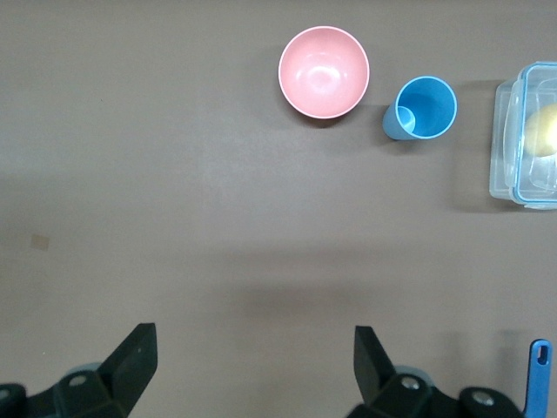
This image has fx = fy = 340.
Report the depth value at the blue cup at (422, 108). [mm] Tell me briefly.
Maybe 518 mm.
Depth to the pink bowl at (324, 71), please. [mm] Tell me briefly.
535 mm or so.
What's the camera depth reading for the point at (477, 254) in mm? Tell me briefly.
Around 567 mm.
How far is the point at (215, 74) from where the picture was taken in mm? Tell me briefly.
The camera is 549 mm from the point at (215, 74).
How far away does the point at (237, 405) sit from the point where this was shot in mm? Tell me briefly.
584 mm, roughly.
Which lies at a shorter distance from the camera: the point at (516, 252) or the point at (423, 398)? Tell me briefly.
The closer one is the point at (423, 398).
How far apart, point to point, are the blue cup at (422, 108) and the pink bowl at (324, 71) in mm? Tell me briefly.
approx 164 mm
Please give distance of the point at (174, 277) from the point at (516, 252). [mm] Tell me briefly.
Best guess: 582 mm.
